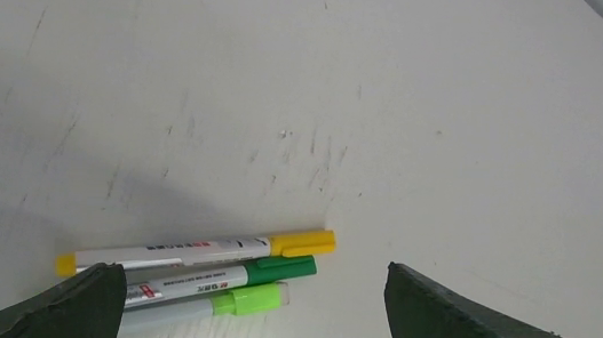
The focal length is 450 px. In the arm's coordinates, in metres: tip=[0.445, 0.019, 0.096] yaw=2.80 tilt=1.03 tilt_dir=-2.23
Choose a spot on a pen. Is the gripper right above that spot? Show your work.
Pen: pixel (184, 254)
Spot straight below the gripper: (184, 267)
Offset right in the picture ~ 0.000 m
Offset up in the picture ~ 0.006 m
Picture right, in the arm's axes = (cos(yaw), sin(yaw)) = (cos(2.80), sin(2.80)) = (-0.942, 0.335)
Picture up, in the arm's axes = (-sin(yaw), cos(yaw)) = (-0.335, -0.942)
Move = offset right * picture right + offset up * picture up = 0.000 * (-0.942, 0.335) + 0.006 * (-0.335, -0.942) = (-0.002, -0.006) m
Goal = tip + move = (0.445, 0.019) + (-0.002, -0.006) = (0.443, 0.013) m
Length of the move = sqrt((-0.002)**2 + (-0.006)**2) = 0.006 m
Lined up (within 0.02 m)? 0.006 < 0.02, so yes
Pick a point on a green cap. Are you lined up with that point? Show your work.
Green cap: pixel (272, 268)
Spot straight below the gripper: (184, 267)
Offset right in the picture ~ 0.045 m
Offset up in the picture ~ 0.000 m
Picture right, in the arm's axes = (cos(yaw), sin(yaw)) = (cos(2.80), sin(2.80)) = (-0.942, 0.335)
Picture up, in the arm's axes = (-sin(yaw), cos(yaw)) = (-0.335, -0.942)
Move = offset right * picture right + offset up * picture up = 0.045 * (-0.942, 0.335) + 0.000 * (-0.335, -0.942) = (-0.042, 0.015) m
Goal = tip + move = (0.445, 0.019) + (-0.042, 0.015) = (0.403, 0.034) m
Length of the move = sqrt((-0.042)**2 + 0.015**2) = 0.045 m
Lined up (within 0.02 m)? 0.045 >= 0.02, so no
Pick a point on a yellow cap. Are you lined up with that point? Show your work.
Yellow cap: pixel (318, 242)
Spot straight below the gripper: (184, 267)
Offset right in the picture ~ 0.072 m
Offset up in the picture ~ 0.013 m
Picture right, in the arm's axes = (cos(yaw), sin(yaw)) = (cos(2.80), sin(2.80)) = (-0.942, 0.335)
Picture up, in the arm's axes = (-sin(yaw), cos(yaw)) = (-0.335, -0.942)
Move = offset right * picture right + offset up * picture up = 0.072 * (-0.942, 0.335) + 0.013 * (-0.335, -0.942) = (-0.072, 0.012) m
Goal = tip + move = (0.445, 0.019) + (-0.072, 0.012) = (0.373, 0.031) m
Length of the move = sqrt((-0.072)**2 + 0.012**2) = 0.073 m
Lined up (within 0.02 m)? 0.073 >= 0.02, so no
